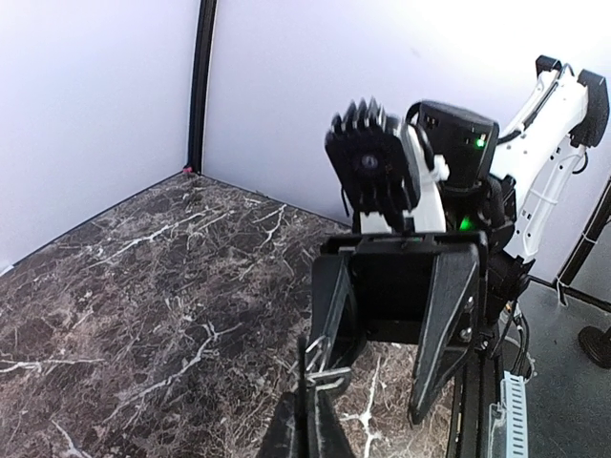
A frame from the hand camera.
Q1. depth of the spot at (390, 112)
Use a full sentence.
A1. From where the picture was taken, the spot at (390, 112) is about 63.6 cm away.

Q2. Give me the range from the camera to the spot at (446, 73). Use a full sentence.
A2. The camera sees the spot at (446, 73) at a depth of 55.4 cm.

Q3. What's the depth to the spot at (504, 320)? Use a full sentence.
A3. In this image, the depth of the spot at (504, 320) is roughly 49.8 cm.

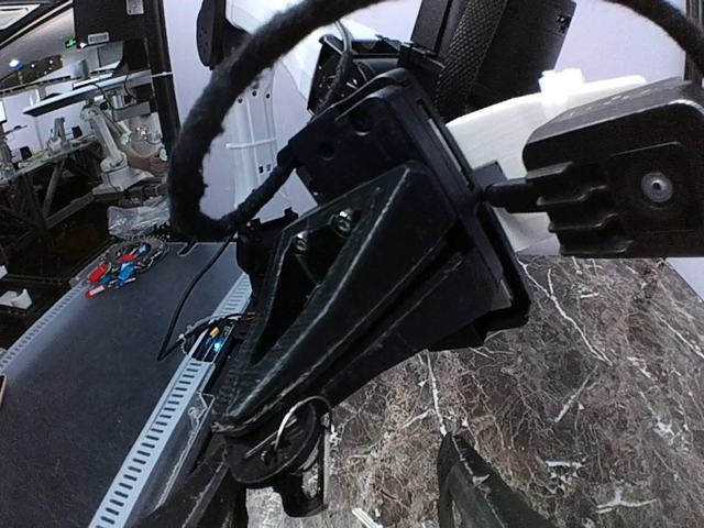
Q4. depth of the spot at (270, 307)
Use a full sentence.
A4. From where the picture was taken, the spot at (270, 307) is about 10.7 cm away.

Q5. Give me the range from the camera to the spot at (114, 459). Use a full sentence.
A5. The camera sees the spot at (114, 459) at a depth of 31.7 cm.

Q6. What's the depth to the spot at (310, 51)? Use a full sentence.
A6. In this image, the depth of the spot at (310, 51) is roughly 21.6 cm.

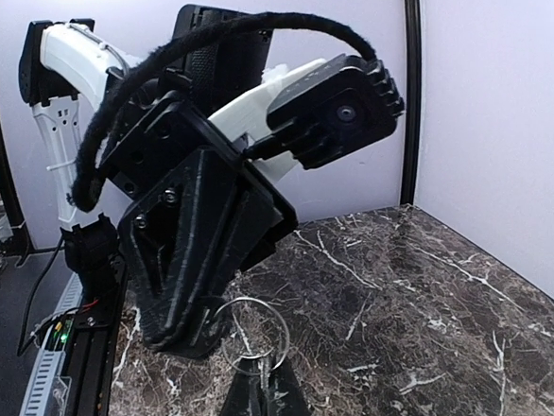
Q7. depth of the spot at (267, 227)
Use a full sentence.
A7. From where the picture was taken, the spot at (267, 227) is about 14.7 cm away.

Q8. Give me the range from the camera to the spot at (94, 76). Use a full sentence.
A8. The camera sees the spot at (94, 76) at a depth of 25.8 cm.

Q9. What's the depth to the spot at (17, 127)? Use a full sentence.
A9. In this image, the depth of the spot at (17, 127) is roughly 52.6 cm.

